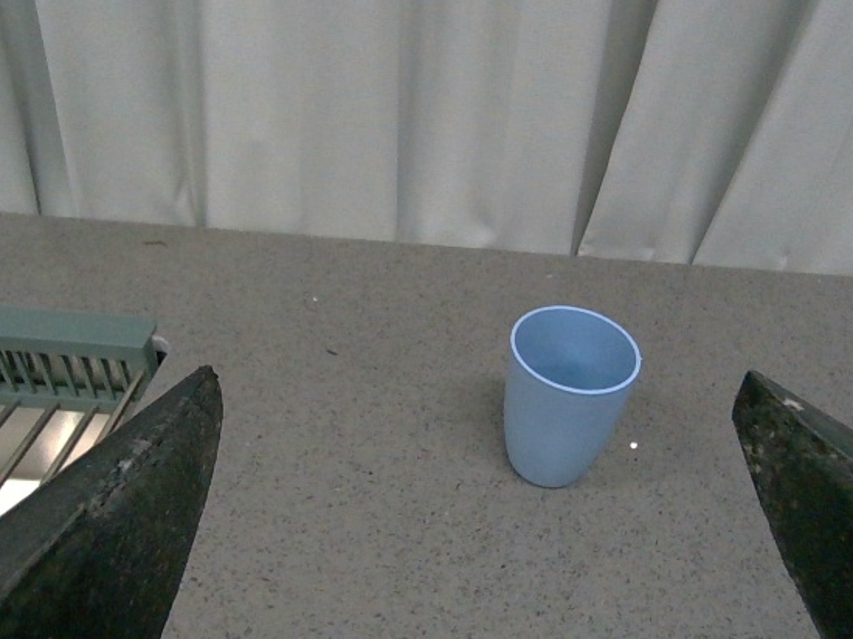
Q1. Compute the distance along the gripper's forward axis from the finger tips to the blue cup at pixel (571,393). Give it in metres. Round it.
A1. 0.18 metres.

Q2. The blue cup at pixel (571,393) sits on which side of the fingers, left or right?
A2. Right.

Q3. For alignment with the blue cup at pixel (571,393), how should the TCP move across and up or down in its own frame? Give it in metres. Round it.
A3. 0.08 metres right / 0.15 metres down.

